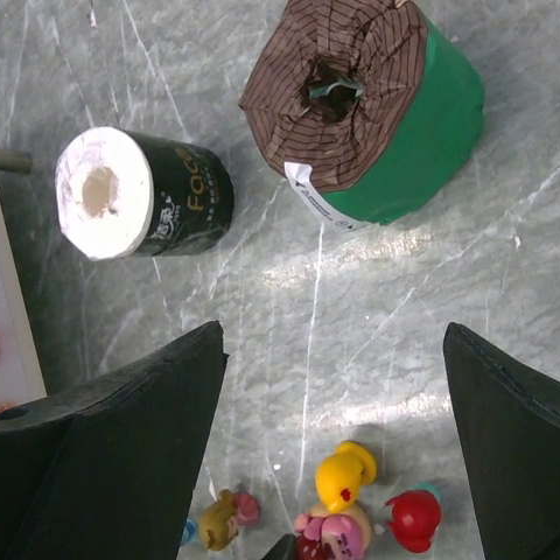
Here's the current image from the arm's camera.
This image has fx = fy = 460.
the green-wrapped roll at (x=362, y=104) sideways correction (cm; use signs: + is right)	1.1
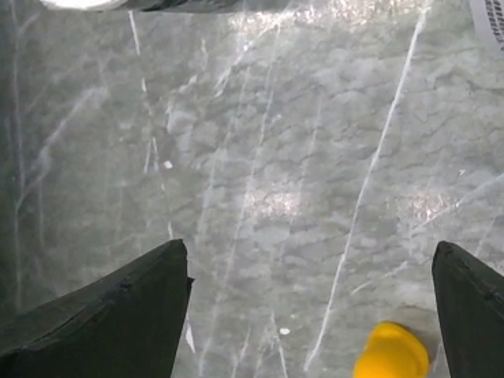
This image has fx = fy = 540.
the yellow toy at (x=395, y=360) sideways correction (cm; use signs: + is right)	4.3
